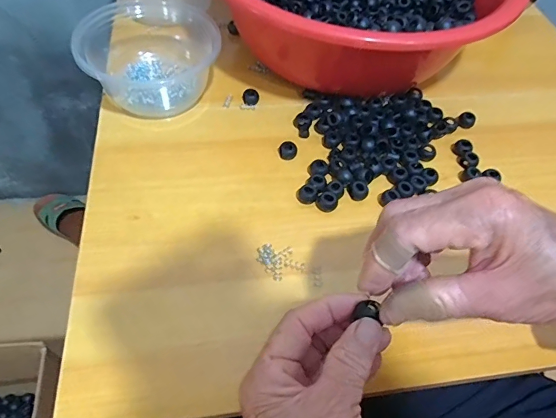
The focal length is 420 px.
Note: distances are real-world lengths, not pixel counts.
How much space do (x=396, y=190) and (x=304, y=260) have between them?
4.41 inches

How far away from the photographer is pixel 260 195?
15.25 inches

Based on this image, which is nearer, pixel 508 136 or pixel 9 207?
pixel 508 136

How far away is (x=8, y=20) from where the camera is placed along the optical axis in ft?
2.048

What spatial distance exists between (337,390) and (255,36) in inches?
14.29

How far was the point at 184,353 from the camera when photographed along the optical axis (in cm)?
29.9

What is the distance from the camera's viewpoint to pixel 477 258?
21.5 centimetres

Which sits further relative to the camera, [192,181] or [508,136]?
[508,136]

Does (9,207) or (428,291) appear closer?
(428,291)

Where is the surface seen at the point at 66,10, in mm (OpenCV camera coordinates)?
(-316, -298, 636)

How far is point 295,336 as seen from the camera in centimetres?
23.7

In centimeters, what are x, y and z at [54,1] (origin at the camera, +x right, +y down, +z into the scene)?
(-32.8, -30.4, 62.2)

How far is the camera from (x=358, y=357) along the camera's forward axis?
0.226 metres

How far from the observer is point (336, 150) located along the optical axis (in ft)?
1.375

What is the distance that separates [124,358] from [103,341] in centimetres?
2.1

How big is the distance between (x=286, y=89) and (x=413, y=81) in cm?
14.3

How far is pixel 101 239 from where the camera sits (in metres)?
0.348

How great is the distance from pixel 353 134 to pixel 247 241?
6.25 inches

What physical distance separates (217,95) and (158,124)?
0.237 ft

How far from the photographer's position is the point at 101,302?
1.026ft

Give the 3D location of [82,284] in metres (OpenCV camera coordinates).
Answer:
(-0.149, 0.058, 0.323)

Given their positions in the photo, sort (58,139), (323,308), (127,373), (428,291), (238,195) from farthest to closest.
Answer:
1. (58,139)
2. (238,195)
3. (127,373)
4. (323,308)
5. (428,291)

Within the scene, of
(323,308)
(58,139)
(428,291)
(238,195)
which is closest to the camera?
(428,291)
